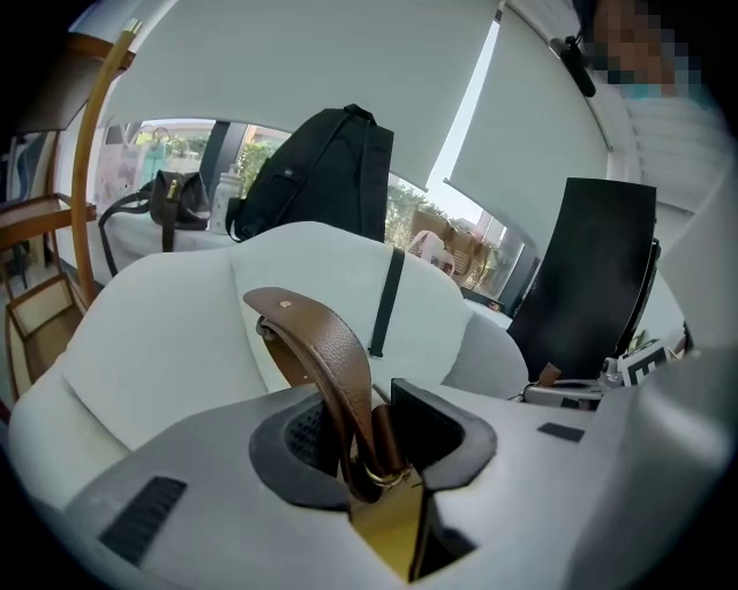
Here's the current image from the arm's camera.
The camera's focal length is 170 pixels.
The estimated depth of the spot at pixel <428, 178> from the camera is 578mm.
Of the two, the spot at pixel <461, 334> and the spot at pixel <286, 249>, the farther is the spot at pixel <461, 334>.
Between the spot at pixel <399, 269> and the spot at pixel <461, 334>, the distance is 203mm.
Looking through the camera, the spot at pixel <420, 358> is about 306mm away.
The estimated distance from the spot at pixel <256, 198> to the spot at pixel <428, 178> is 593mm.
